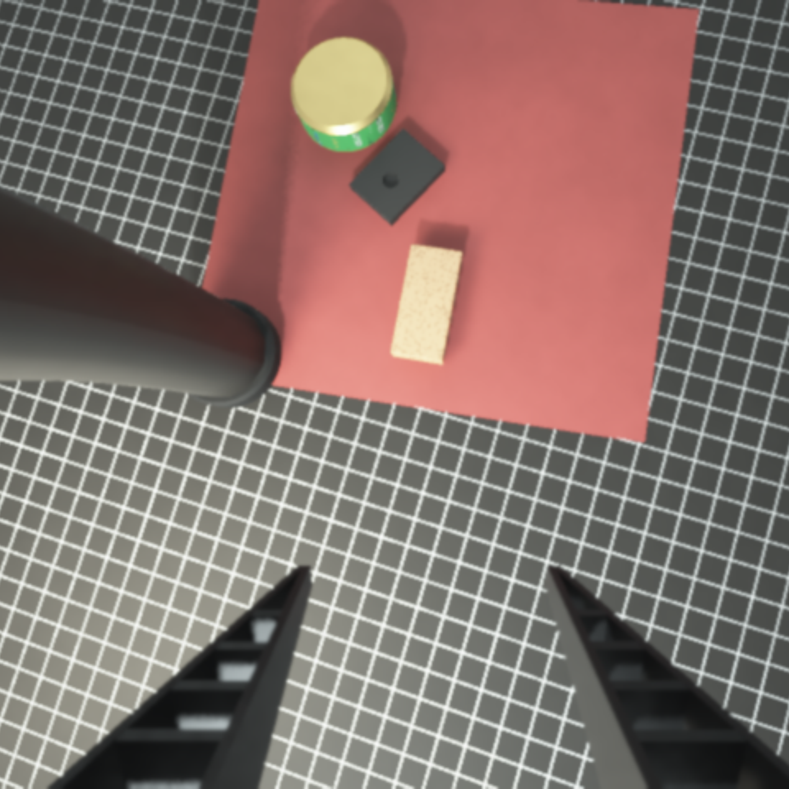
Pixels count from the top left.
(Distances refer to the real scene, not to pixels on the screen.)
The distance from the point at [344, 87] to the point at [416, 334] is 8 inches.
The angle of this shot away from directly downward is 10°.
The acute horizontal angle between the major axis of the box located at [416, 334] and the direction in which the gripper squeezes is 79°.
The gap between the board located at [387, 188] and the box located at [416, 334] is 1 inch.
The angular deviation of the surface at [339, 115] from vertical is 90°.
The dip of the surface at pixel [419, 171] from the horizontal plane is 0°.
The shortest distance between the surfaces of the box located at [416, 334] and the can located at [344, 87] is 4 inches.
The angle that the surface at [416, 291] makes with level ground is 0°.
